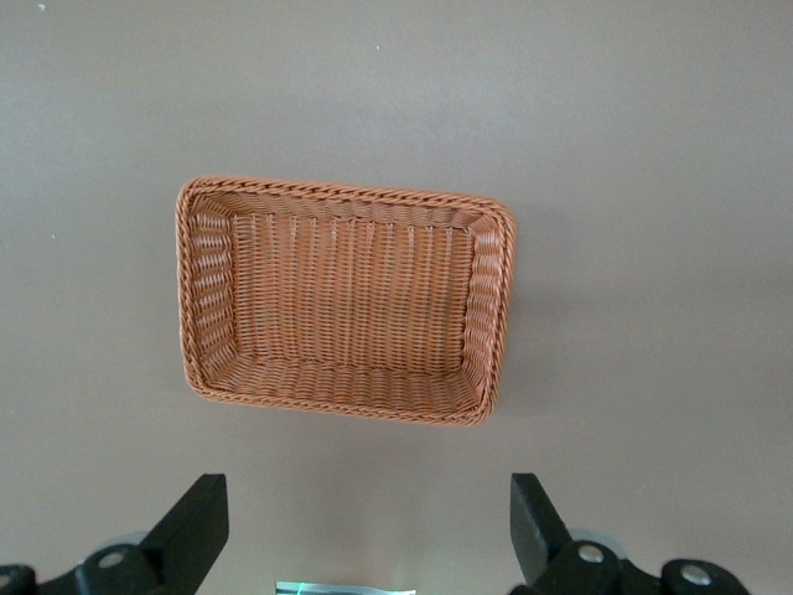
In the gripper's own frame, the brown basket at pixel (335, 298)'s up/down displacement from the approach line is 3.3 centimeters up.
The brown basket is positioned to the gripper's left.
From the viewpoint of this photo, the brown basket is 55.5 centimeters away.
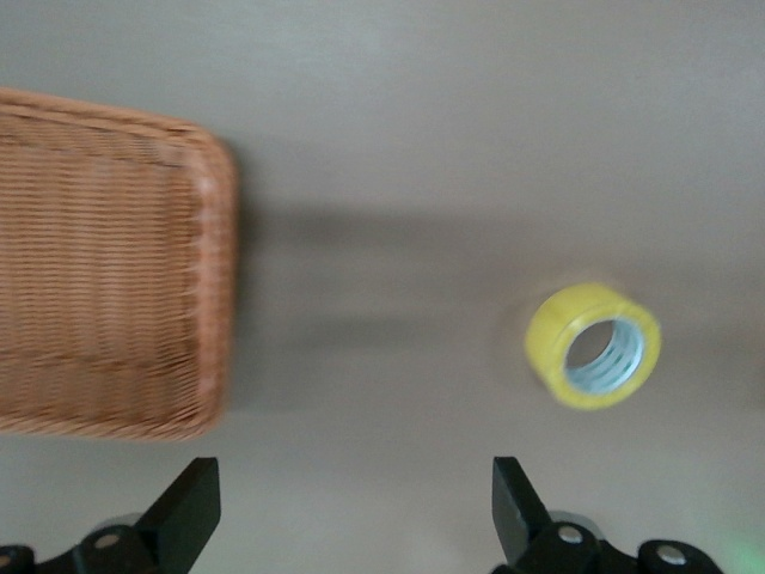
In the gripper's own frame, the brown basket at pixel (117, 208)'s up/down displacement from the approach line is 10.9 centimeters up.
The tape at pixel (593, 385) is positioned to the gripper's right.
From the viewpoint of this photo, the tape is 43.7 centimeters away.
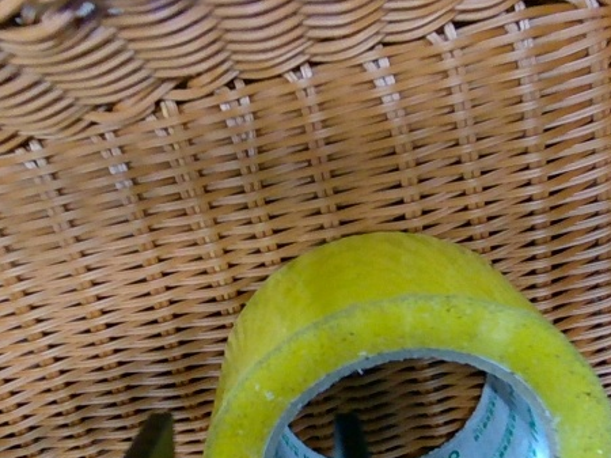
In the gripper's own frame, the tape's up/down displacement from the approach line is 5.1 centimeters up.
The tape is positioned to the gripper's right.
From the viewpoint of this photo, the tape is 12.8 centimeters away.
